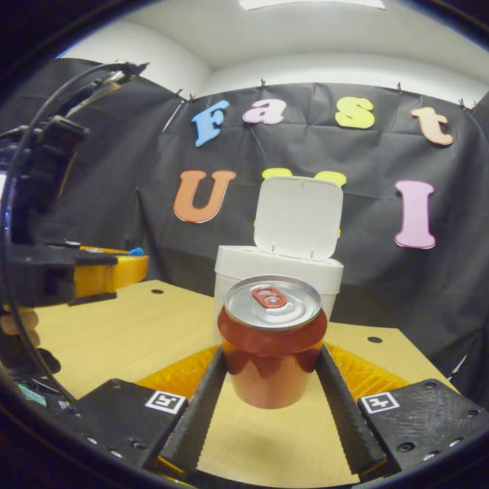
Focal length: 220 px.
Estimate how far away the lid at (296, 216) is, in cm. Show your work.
True span ≈ 19.1 cm
Edge pixels: (256, 211), (339, 222)
Span in the image = √((339 - 256)² + (222 - 211)²) = 84 px
Distance = focal length · true span / span in the image = 220 · 19.1 / 84 = 50.0 cm
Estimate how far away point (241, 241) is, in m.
0.883
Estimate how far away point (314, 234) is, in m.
0.471
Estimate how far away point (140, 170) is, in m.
0.935
